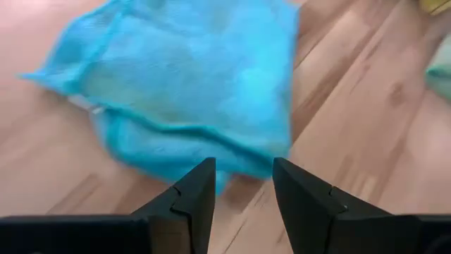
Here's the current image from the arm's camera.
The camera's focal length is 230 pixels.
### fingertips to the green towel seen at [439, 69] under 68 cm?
Yes.

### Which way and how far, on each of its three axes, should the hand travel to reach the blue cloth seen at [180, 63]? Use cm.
left: 5.0, up: 4.2 and forward: 10.3

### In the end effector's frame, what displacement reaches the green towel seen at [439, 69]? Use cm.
right: 24.4, up: 3.0 and forward: 18.4

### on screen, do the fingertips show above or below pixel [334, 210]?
Above.

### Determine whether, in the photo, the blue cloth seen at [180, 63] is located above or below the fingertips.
Above.

